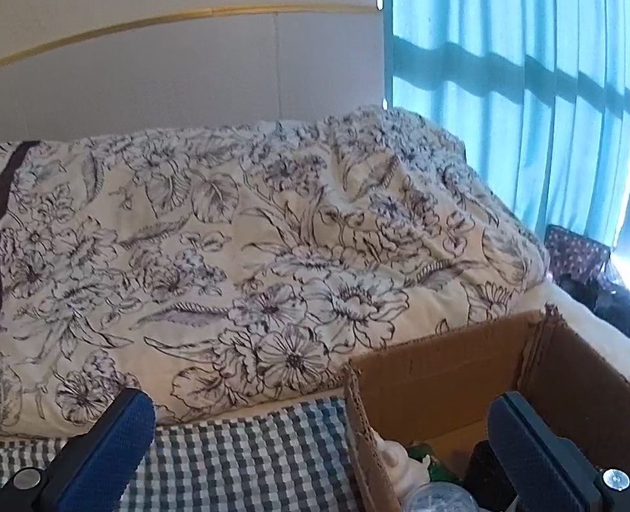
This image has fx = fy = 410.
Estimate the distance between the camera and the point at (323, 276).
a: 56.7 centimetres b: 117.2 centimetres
a
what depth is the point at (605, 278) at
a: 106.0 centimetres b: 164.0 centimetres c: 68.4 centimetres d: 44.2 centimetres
b
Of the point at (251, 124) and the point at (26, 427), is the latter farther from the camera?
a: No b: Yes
a
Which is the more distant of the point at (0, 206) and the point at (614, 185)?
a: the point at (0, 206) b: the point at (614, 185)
b
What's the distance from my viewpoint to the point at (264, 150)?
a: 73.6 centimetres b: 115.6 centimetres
a
